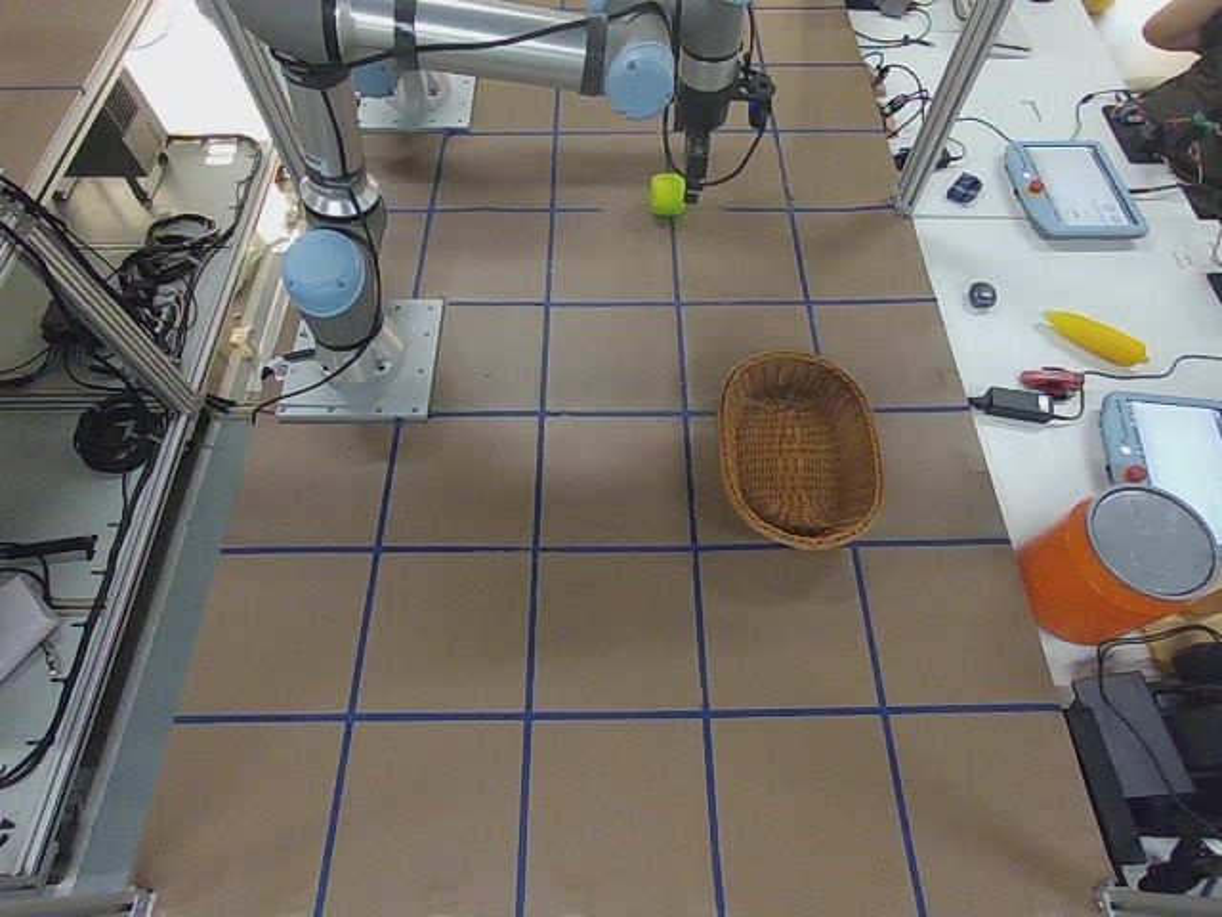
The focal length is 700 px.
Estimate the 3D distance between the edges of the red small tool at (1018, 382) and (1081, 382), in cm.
10.5
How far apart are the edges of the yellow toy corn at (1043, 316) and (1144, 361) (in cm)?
18.8
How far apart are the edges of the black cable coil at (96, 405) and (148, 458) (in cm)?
23.6
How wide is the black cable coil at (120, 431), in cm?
22.2
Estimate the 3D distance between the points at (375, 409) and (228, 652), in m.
0.423
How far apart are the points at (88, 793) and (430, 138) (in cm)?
168.9
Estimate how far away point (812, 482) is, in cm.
109.9
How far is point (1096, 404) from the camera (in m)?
1.256
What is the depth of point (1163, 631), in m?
1.049
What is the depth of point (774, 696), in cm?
95.5
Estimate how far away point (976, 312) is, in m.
1.380
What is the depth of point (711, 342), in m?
1.257
